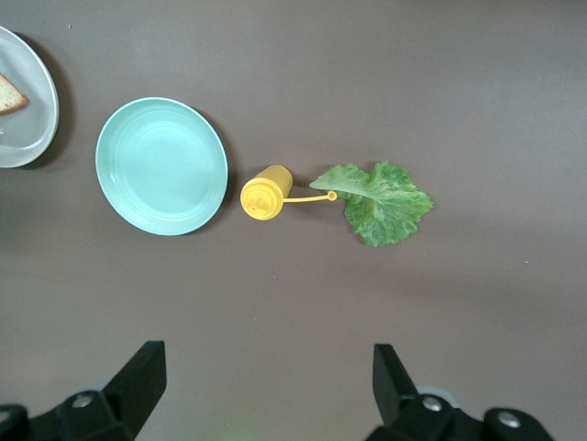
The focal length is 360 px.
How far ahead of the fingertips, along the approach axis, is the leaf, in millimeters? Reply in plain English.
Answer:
Looking down the gripper's axis, the fingertips are behind the leaf by 344 mm.
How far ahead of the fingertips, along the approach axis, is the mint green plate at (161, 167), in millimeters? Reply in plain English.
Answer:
Looking down the gripper's axis, the fingertips are behind the mint green plate by 383 mm.
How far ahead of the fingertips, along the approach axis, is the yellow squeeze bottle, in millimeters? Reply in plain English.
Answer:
Looking down the gripper's axis, the fingertips are behind the yellow squeeze bottle by 224 mm.
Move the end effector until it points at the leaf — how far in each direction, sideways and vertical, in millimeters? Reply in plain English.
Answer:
In its own frame, the gripper should go toward the leaf by 142 mm right and 42 mm up.
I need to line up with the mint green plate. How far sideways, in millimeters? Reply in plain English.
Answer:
To line the gripper up with the mint green plate, it needs to move 186 mm left.
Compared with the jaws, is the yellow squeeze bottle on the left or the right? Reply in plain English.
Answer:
The lateral correction needed for the yellow squeeze bottle is to the left.
